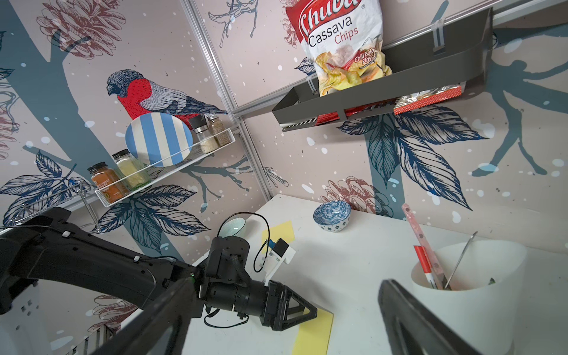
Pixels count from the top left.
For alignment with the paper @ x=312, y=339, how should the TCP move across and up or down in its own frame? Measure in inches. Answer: Right 2.0 inches, then down 13.7 inches
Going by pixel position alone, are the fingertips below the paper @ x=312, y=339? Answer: No
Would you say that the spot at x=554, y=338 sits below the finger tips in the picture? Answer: Yes
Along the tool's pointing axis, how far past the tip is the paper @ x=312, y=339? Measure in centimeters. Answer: 15.0 centimeters
